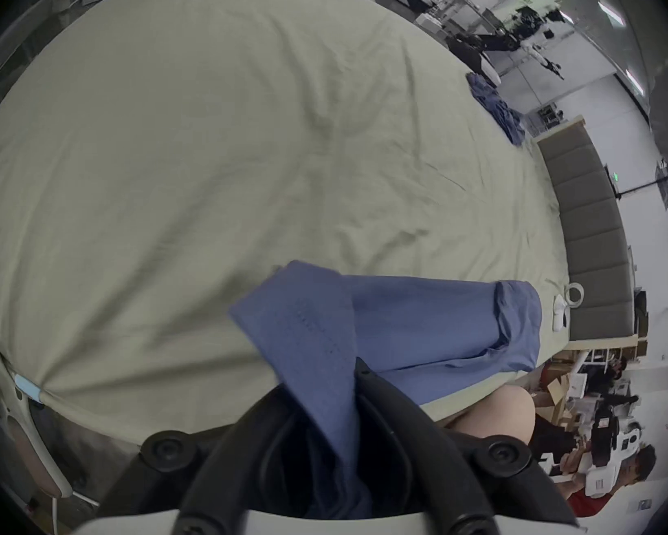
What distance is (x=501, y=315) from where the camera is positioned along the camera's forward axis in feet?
1.020

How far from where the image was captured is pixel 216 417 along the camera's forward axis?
0.514ft

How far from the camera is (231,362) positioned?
0.562 ft

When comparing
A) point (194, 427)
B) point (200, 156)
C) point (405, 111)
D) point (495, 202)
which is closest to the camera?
point (194, 427)

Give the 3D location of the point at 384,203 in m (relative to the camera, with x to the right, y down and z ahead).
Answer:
(0.059, -0.075, 0.258)

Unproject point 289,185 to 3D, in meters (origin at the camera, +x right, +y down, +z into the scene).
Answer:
(-0.043, -0.079, 0.212)

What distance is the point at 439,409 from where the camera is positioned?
0.263m

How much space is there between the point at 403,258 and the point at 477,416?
0.348 m

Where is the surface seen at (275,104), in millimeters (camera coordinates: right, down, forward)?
(-69, -185, 216)

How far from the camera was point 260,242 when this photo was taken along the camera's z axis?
0.638 ft

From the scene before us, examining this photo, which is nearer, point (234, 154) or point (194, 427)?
point (194, 427)

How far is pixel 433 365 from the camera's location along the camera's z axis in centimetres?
25.1

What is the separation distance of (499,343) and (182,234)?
45.3 cm

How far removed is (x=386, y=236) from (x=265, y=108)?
0.201 meters

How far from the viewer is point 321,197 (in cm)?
22.5

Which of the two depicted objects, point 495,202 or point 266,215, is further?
point 495,202

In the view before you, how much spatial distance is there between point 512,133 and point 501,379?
781 millimetres

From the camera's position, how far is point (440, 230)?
29.7 cm

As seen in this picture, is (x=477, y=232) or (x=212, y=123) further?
(x=477, y=232)

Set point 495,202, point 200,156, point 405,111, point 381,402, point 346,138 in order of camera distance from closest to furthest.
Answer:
point 381,402, point 200,156, point 346,138, point 405,111, point 495,202

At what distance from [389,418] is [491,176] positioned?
553 mm

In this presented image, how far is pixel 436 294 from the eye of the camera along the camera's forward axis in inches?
10.53

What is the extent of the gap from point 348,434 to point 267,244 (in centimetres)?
16.1
